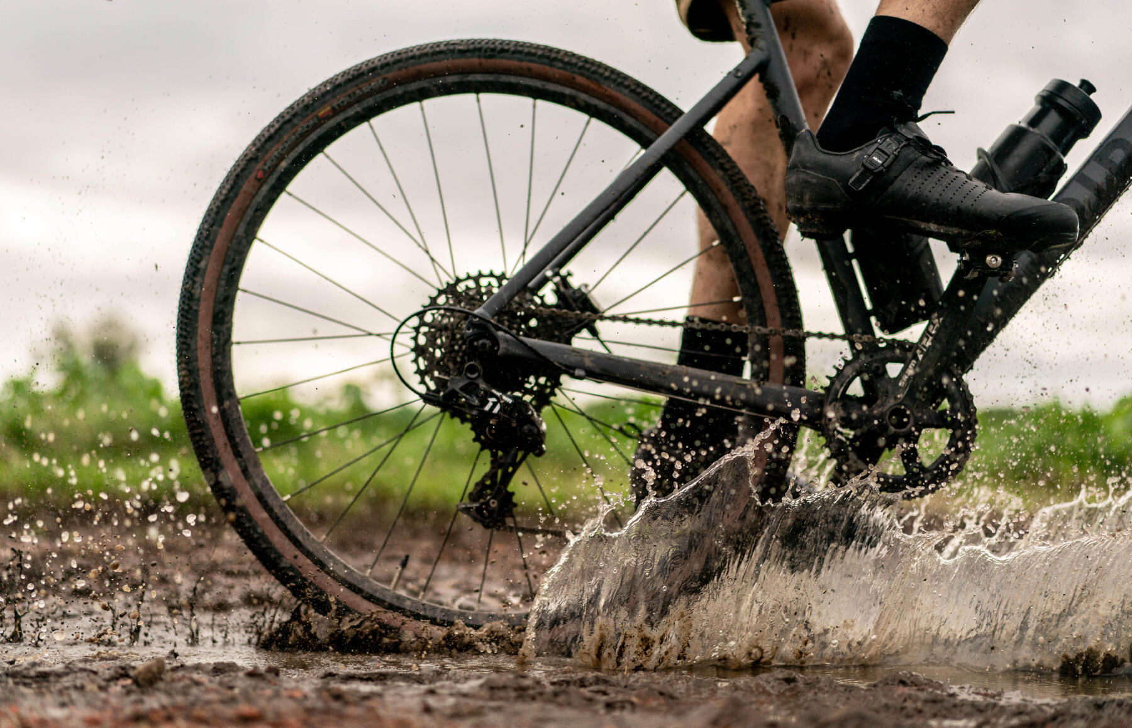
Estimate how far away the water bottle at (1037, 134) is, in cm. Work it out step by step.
Endpoints: (1081, 79), (1009, 192)
Real size ≈ 13.6 cm
Size in the image = √((1081 - 1009)² + (192 - 79)²) = 134 px
Focal length ≈ 4050 px
Depth = focal length × real size / size in the image = 4050 × 13.6 / 134 = 411.0 cm
